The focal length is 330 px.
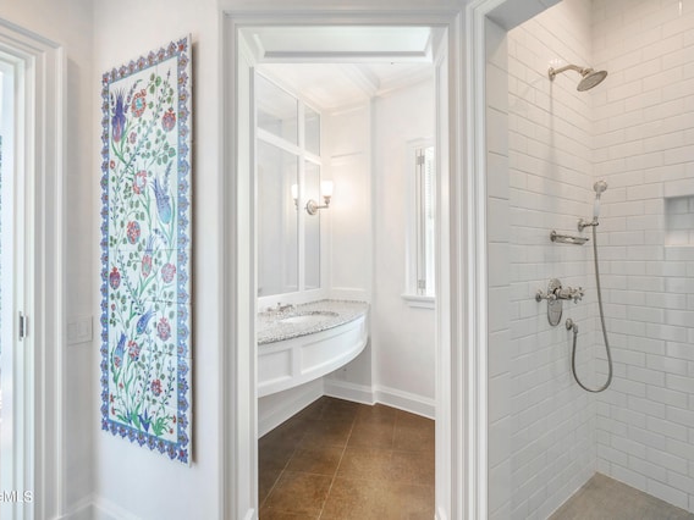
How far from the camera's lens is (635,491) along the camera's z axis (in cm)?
190

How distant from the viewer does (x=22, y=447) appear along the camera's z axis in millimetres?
1341

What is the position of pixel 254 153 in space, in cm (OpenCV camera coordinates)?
(-40, -46, 140)

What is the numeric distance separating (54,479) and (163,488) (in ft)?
1.70

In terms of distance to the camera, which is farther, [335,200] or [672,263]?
[335,200]

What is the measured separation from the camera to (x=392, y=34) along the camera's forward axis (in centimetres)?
127

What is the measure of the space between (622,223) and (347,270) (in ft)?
6.59

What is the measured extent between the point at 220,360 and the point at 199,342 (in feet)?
0.40

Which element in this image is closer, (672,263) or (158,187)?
(158,187)

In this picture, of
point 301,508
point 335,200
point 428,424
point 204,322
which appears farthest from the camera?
point 335,200

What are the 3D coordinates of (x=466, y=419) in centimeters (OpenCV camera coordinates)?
(42, 57, 120)

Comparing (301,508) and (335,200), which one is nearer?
(301,508)

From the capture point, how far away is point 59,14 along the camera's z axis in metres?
1.41

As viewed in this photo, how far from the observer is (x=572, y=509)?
1778 millimetres

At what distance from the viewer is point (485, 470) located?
1168 mm

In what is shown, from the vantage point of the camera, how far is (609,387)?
6.59 ft

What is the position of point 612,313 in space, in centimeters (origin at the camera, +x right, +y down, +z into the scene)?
(154, 31, 200)

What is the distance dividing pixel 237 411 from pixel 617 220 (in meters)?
2.25

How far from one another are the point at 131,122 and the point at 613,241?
8.51ft

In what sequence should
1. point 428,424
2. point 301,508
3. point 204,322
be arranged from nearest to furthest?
point 204,322 < point 301,508 < point 428,424

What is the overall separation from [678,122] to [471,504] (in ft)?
6.89

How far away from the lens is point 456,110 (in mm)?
1220

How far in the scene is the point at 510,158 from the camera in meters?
1.48
